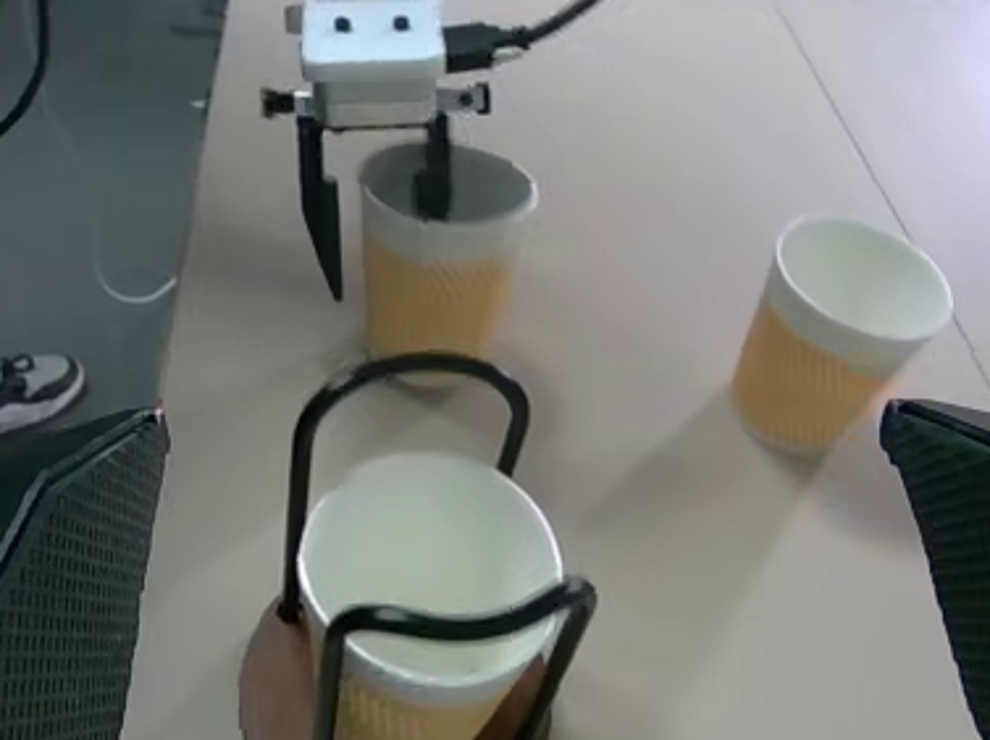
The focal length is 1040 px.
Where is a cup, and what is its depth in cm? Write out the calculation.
Position in the image: (857, 297)
Edge pixels: (807, 455), (880, 228)
Size in pixels = √((880 - 807)² + (455 - 228)²) = 238 px
Actual size ≈ 10.5 cm
Distance from the camera = focal length × actual size / size in pixels = 1040 × 10.5 / 238 = 45.9 cm
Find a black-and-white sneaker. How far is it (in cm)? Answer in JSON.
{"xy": [40, 387], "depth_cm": 127.5}
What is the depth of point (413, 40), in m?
0.348
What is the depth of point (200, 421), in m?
0.430
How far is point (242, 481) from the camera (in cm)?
41.1
